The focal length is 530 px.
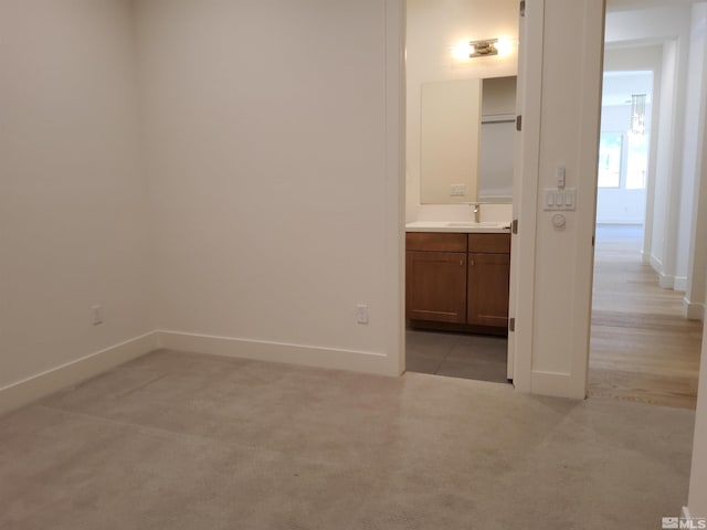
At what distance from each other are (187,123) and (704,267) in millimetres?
4379

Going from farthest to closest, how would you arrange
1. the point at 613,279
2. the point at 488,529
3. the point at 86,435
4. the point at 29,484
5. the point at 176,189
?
1. the point at 613,279
2. the point at 176,189
3. the point at 86,435
4. the point at 29,484
5. the point at 488,529

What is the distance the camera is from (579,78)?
2652 millimetres

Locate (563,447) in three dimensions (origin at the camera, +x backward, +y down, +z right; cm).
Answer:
(-233, 81, 93)

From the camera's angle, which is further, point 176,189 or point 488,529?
point 176,189

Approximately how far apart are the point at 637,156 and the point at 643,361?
1092 centimetres

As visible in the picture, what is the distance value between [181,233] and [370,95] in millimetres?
1643

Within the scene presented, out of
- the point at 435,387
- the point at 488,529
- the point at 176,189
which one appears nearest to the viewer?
the point at 488,529

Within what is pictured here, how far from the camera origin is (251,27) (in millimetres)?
3322

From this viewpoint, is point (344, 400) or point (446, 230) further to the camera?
point (446, 230)

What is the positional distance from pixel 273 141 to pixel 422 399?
1.82 m

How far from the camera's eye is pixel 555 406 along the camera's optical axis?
9.05ft

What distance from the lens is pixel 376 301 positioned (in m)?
3.24

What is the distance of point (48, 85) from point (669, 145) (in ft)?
20.0

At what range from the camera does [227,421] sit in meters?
2.63

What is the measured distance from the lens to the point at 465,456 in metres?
2.26

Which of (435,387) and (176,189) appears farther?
(176,189)

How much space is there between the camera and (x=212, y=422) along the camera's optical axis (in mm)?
2625

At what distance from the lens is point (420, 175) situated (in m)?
4.66

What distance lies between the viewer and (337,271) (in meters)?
3.32

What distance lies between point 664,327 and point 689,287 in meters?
0.58

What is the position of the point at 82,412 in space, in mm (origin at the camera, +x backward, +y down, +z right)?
(-2764, 773, -1421)

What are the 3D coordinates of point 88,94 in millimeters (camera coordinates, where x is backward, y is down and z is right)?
(-3254, -1053, -1633)
